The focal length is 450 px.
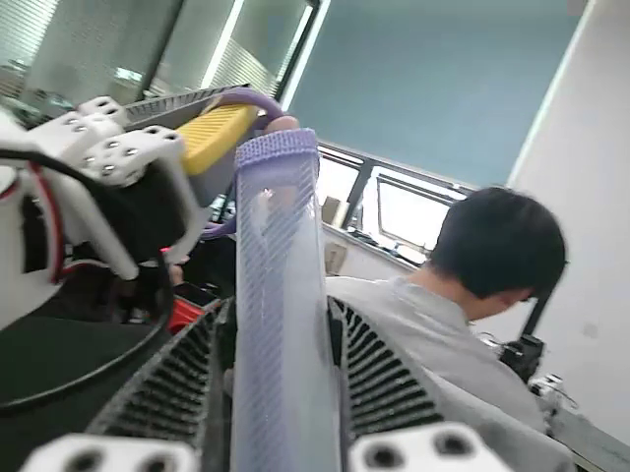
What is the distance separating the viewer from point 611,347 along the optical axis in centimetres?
181.8

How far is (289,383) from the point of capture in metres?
0.12

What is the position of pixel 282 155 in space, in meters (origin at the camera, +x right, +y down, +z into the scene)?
(-0.009, -0.025, 0.147)

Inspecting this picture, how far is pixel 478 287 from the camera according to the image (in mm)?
721

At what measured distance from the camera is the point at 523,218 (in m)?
0.70

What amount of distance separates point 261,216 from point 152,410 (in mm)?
68

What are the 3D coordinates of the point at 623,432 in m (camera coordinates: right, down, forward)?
(1.241, 0.793, 1.747)

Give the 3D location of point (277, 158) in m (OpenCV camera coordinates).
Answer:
(-0.011, -0.024, 0.147)

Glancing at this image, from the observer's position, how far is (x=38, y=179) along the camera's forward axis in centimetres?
16.5

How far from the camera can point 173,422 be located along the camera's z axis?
0.09 metres

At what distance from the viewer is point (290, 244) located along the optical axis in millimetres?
137

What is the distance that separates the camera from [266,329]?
0.13 m

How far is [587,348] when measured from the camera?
1862mm
